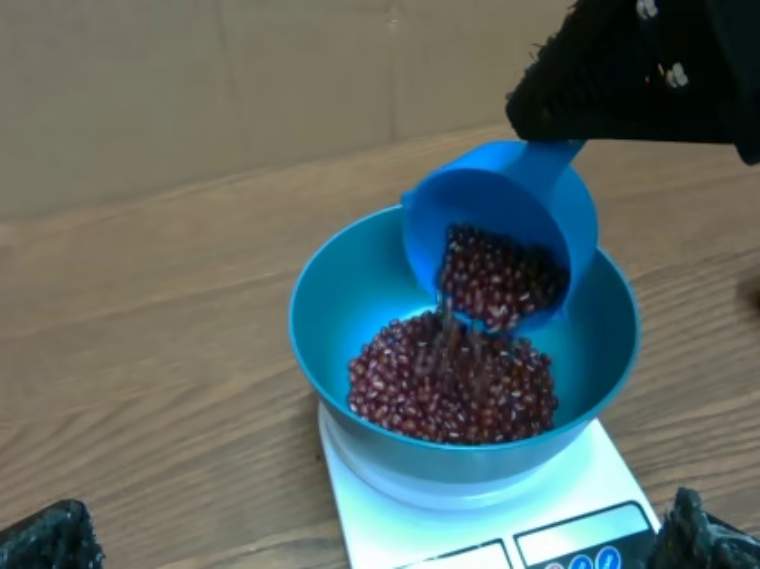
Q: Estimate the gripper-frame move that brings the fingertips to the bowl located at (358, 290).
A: Left by 0.6 inches, then down by 2.4 inches, then forward by 9.9 inches
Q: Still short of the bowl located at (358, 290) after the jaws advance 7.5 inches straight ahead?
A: Yep
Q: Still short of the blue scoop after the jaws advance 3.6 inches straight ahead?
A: Yep
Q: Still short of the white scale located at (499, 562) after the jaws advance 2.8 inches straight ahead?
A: Yep
